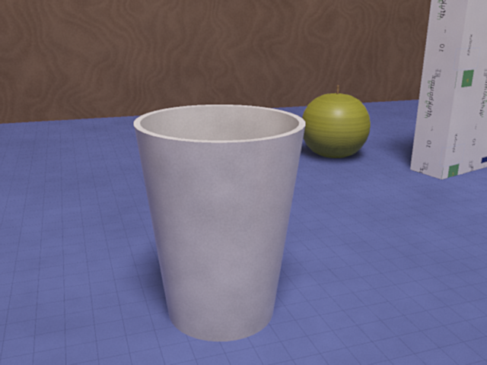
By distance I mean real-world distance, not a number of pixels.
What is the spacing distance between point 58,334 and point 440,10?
44.4cm

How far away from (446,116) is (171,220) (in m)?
0.37

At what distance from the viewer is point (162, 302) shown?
0.31m

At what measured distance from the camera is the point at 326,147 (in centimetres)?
57.5

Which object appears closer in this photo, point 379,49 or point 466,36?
point 466,36

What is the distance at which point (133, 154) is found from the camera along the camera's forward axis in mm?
609

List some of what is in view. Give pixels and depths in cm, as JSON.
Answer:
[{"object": "cup", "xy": [220, 211], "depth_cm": 23.9}]

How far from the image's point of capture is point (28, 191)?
488 mm

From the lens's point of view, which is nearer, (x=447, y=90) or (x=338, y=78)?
(x=447, y=90)

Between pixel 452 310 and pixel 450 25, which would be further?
pixel 450 25

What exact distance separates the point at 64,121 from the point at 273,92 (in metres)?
0.35

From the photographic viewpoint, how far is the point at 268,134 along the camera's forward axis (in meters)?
0.30

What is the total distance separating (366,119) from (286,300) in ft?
1.05

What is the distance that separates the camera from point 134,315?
0.970ft

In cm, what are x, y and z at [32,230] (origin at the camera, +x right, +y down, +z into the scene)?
(-16.7, 3.8, 40.4)

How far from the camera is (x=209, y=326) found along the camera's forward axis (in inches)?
10.63

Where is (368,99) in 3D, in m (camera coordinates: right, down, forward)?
(0.232, -0.154, 0.947)

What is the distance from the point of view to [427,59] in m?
0.52
